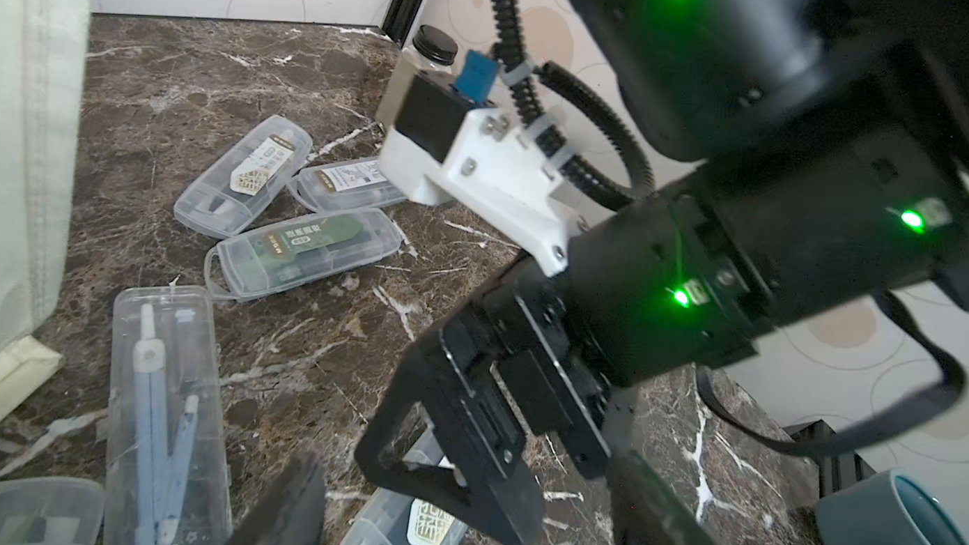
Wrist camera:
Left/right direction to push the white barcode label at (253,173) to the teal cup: right.
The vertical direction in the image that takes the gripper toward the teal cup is down.
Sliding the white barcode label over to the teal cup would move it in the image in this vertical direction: down.
